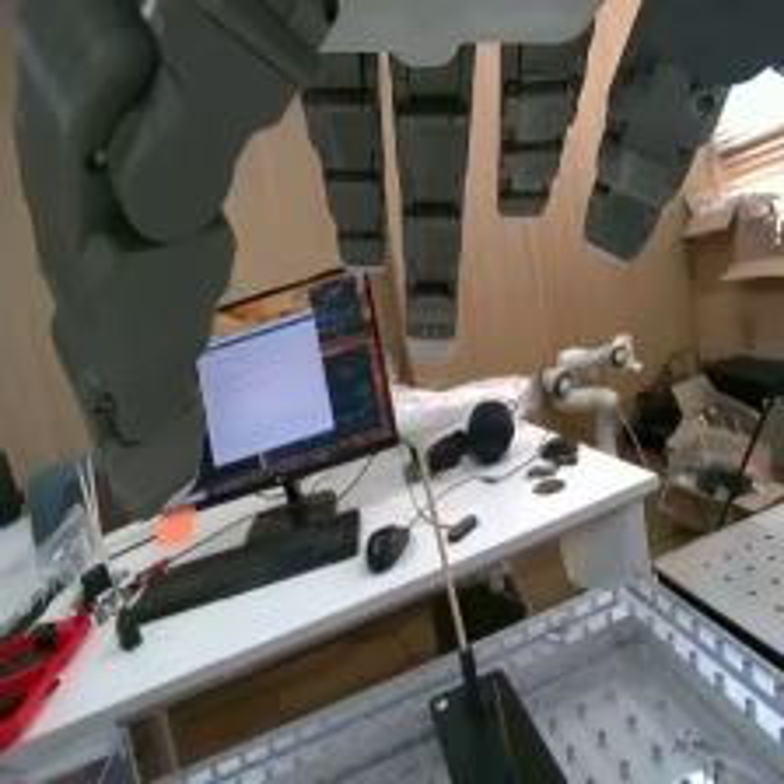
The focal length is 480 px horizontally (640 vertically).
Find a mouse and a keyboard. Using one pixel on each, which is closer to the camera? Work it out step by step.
Mouse: at (386, 547), depth ~ 78.9 cm
Keyboard: at (260, 561), depth ~ 90.3 cm
Comparison: 78.9 < 90.3
Answer: mouse
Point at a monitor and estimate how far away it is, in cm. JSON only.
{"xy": [292, 379], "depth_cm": 105.6}
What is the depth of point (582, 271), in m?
2.900
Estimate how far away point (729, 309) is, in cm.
280.0
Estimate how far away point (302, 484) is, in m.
1.277
